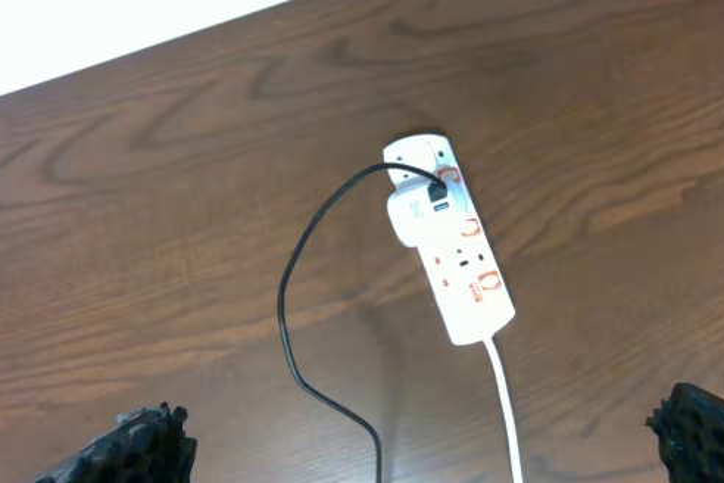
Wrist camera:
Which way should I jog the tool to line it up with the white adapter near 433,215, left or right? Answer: Right, I think.
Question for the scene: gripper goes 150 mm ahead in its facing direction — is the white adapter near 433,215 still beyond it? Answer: yep
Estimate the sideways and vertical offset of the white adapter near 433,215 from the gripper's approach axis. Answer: It's 20 mm to the right and 67 mm down in the gripper's frame.
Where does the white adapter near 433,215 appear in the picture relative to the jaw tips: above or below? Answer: The white adapter near 433,215 appears above the jaw tips in the picture.
